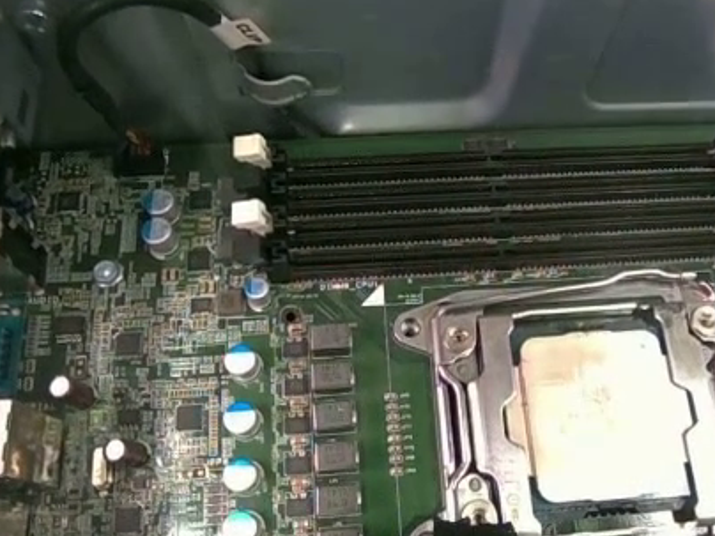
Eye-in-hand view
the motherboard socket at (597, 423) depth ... 6.9 inches.
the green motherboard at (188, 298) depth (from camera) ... 7.9 inches.
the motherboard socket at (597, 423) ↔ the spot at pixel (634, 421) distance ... 0.4 inches.
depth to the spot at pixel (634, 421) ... 6.9 inches.
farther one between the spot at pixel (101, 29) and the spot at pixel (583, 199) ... The spot at pixel (583, 199).
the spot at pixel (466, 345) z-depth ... 7.4 inches.
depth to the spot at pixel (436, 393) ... 7.3 inches.
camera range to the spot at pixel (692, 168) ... 8.2 inches.
